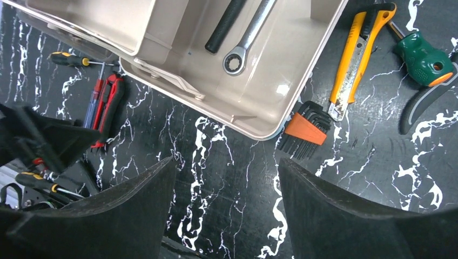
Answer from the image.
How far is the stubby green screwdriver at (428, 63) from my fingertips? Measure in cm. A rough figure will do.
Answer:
roughly 25 cm
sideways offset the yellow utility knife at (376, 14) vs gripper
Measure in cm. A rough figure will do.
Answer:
18 cm to the right
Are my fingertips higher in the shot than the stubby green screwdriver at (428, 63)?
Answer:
no
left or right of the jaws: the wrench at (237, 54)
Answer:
right
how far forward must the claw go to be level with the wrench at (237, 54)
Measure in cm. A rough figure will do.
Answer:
roughly 21 cm
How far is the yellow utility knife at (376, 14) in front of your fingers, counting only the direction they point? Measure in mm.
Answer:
roughly 191 mm
